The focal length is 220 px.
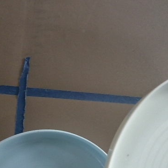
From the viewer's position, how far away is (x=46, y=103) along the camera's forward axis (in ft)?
0.802

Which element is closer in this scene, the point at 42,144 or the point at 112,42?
the point at 42,144

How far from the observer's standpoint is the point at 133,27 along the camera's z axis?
0.277m

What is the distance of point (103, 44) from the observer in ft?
0.870

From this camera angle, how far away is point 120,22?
0.273m

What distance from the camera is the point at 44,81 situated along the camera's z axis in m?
0.246

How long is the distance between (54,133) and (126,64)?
12.2cm

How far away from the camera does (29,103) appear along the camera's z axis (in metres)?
0.240

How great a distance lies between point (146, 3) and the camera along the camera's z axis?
0.284m

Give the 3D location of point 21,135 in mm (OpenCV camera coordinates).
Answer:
(-60, 49, 210)

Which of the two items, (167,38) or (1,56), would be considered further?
(167,38)

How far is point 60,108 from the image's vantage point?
0.247 m

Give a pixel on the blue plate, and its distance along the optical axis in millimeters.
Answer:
(32,165), 221 millimeters

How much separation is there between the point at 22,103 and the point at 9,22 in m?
0.090

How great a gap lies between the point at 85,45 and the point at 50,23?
0.047 m

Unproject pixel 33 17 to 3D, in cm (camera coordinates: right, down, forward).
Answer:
(-5.7, -7.5, 24.9)

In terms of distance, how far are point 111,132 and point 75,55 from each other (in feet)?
0.329

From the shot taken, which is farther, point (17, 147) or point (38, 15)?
point (38, 15)
